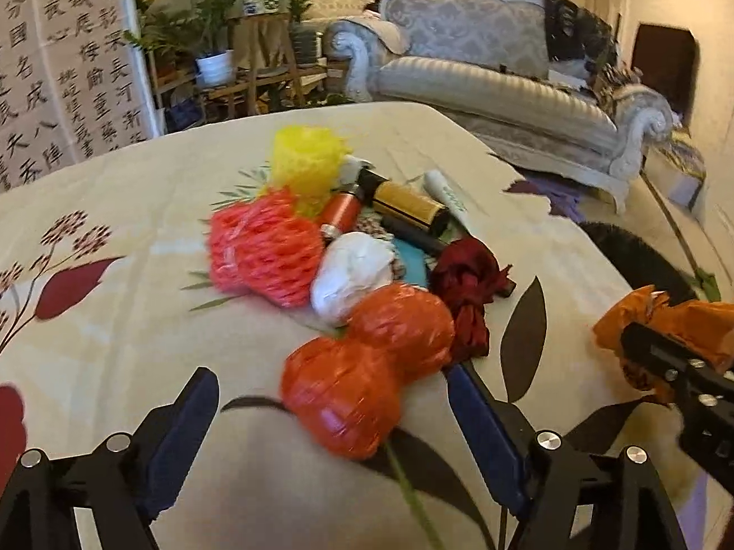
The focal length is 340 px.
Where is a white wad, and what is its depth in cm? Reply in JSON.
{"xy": [355, 269], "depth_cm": 15.9}
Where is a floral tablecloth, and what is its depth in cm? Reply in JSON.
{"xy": [104, 219], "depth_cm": 26.3}
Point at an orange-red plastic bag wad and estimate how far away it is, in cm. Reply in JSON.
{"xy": [361, 371], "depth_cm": 11.7}
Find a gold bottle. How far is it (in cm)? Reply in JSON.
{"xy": [410, 206], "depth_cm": 21.9}
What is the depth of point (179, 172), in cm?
31.5
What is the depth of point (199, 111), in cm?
142.0
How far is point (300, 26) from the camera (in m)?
1.170
